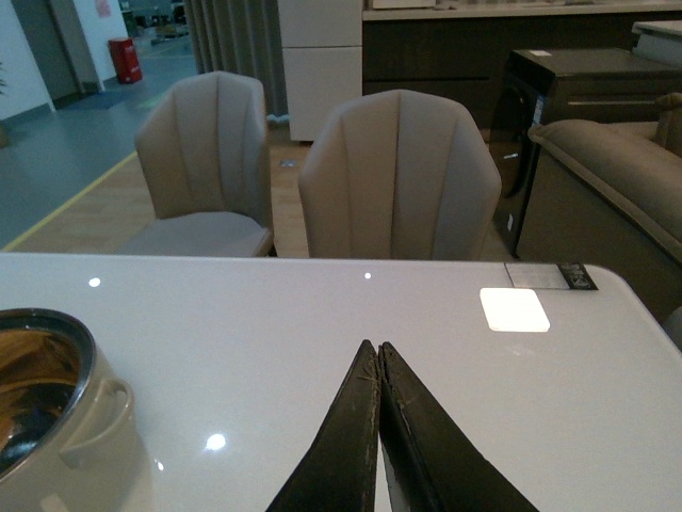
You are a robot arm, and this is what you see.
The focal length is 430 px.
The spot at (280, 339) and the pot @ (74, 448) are 32.6 cm apart.
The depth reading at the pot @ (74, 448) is 32.3 cm.
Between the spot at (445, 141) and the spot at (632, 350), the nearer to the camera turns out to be the spot at (632, 350).
